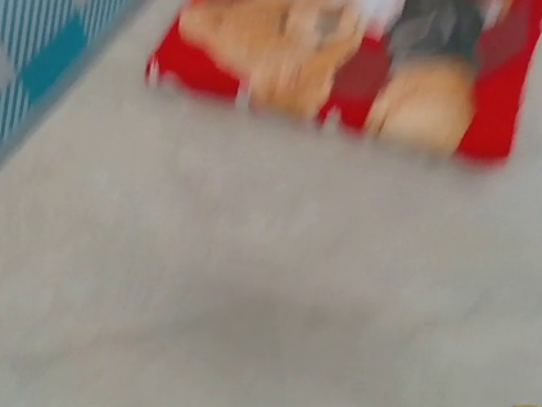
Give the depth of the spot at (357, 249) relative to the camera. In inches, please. 11.3
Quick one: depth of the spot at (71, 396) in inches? 9.4
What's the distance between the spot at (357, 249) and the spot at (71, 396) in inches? 6.7
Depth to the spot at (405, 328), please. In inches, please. 10.3
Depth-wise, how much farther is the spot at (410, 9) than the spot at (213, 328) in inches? 3.9
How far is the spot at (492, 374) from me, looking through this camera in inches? 9.7
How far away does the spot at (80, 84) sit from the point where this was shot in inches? 14.5
